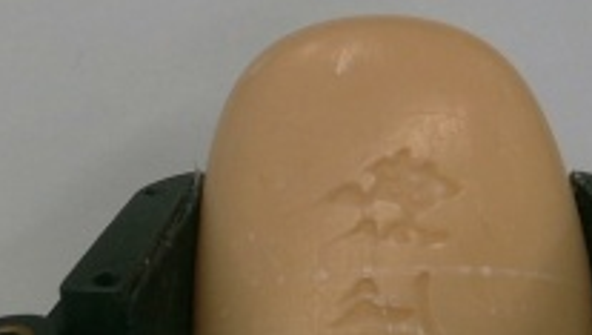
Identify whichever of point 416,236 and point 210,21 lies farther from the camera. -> Point 210,21
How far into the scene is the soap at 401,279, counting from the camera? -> 2.9 inches
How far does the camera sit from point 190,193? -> 3.6 inches
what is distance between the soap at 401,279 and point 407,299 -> 0.1 inches
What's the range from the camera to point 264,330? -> 2.9 inches
